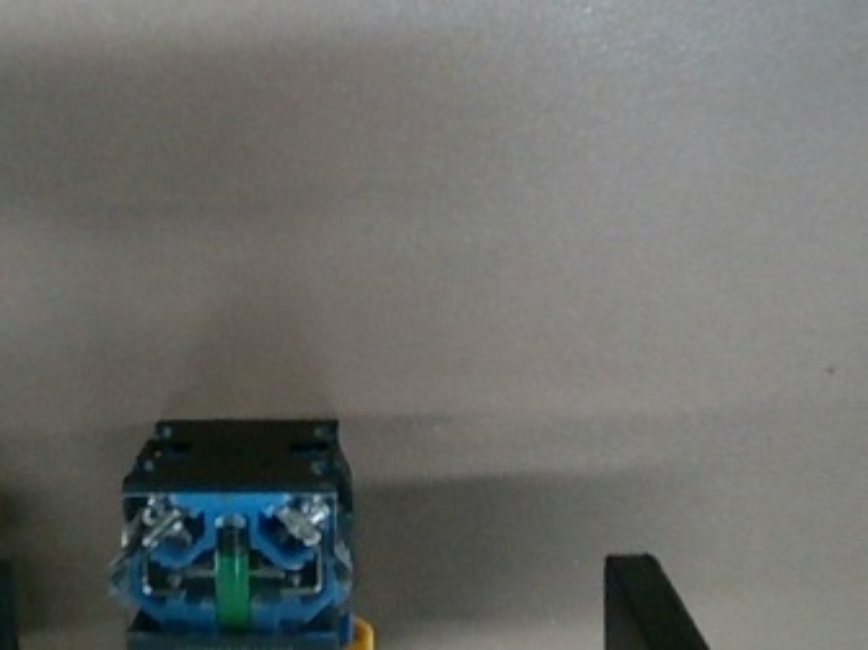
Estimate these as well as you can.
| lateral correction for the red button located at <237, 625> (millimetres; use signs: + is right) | -10 |
